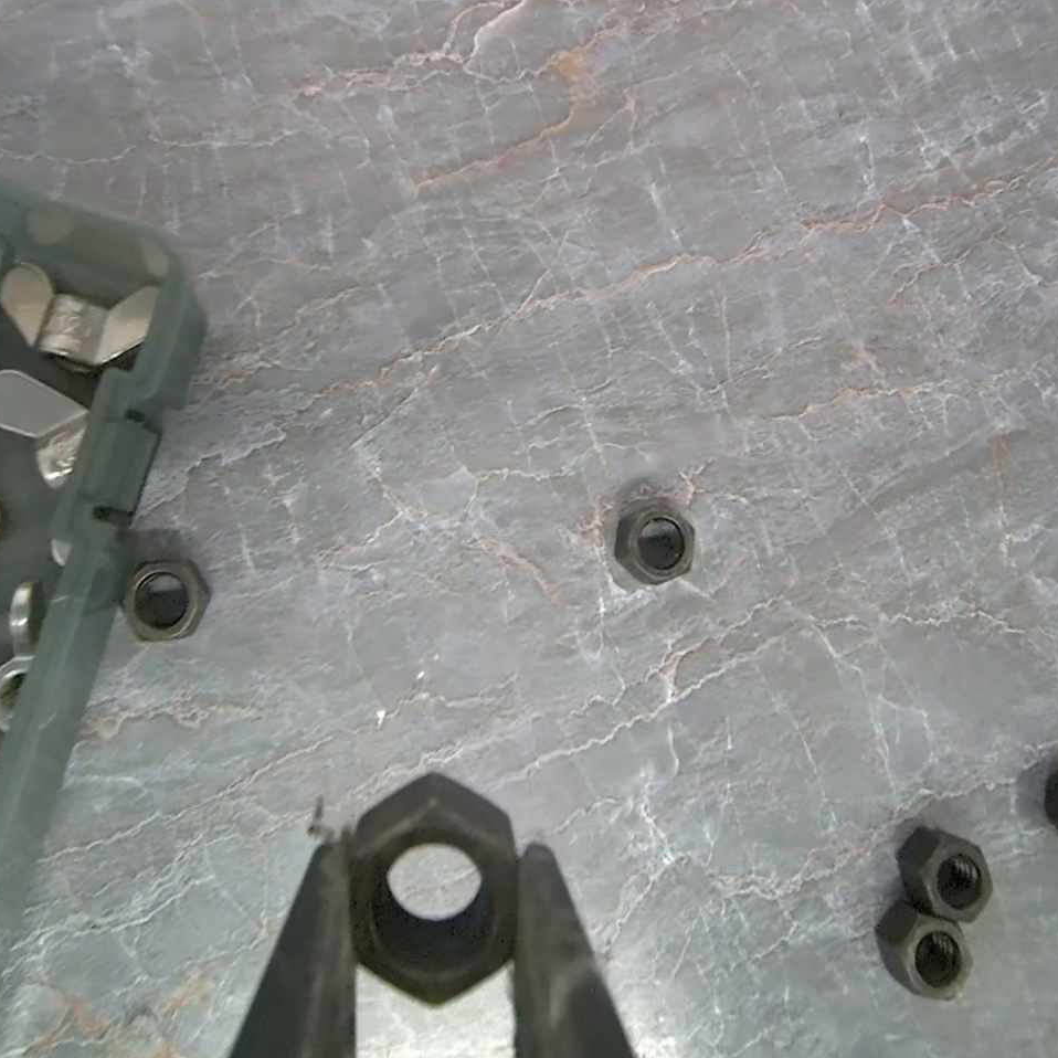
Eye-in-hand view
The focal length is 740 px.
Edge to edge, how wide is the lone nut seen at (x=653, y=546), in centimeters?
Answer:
About 2.5 cm.
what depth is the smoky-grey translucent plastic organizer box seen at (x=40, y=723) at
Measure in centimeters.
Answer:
About 16.7 cm.
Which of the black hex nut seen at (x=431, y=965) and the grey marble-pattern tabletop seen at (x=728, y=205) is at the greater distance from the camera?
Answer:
The grey marble-pattern tabletop.
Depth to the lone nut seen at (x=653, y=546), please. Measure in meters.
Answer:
About 0.224 m.
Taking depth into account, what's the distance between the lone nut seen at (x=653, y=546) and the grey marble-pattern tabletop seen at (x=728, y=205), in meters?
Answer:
About 0.111 m.
